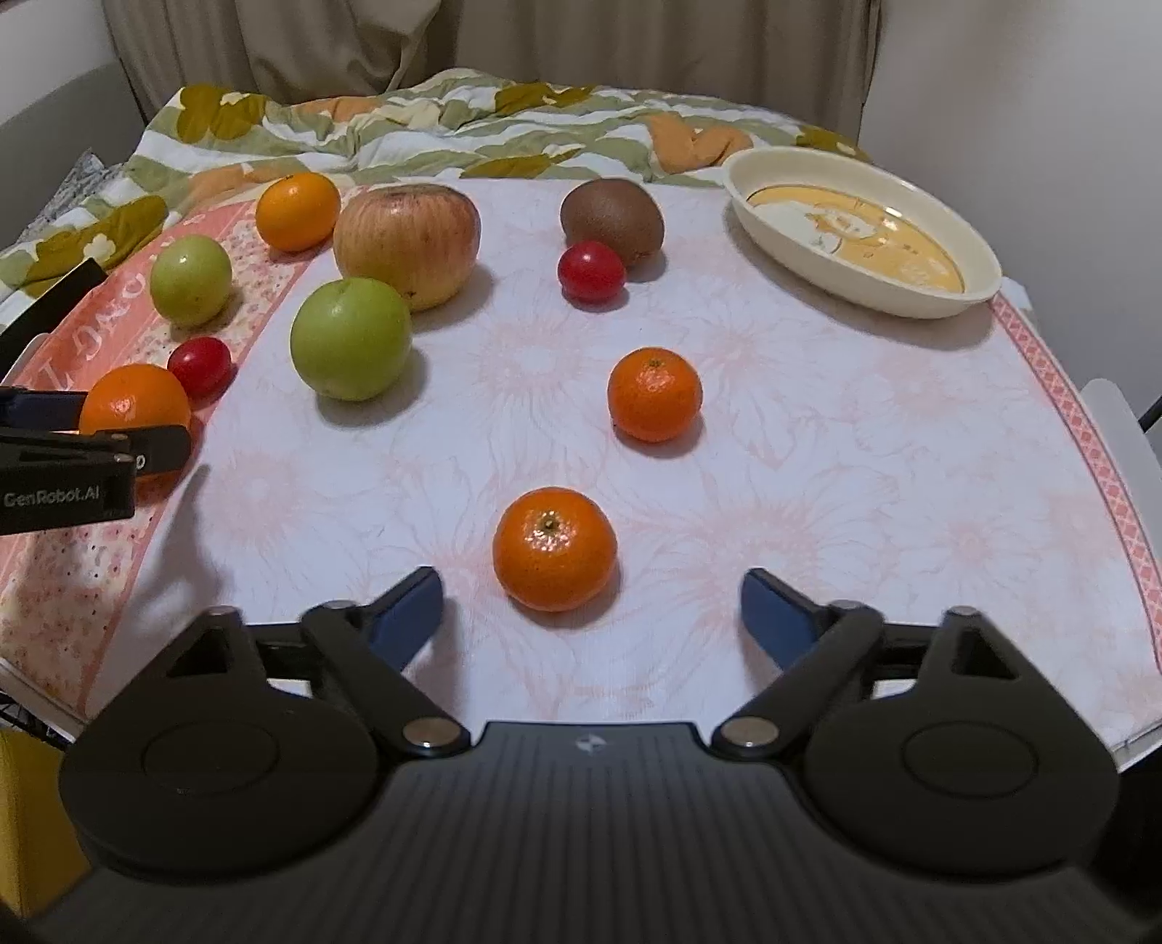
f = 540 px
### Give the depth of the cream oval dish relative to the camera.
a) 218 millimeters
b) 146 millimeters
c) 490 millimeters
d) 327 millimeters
d) 327 millimeters

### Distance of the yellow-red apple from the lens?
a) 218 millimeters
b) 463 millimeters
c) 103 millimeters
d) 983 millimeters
a) 218 millimeters

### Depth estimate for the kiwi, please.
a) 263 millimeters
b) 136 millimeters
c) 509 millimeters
a) 263 millimeters

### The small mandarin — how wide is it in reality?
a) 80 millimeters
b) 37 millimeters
b) 37 millimeters

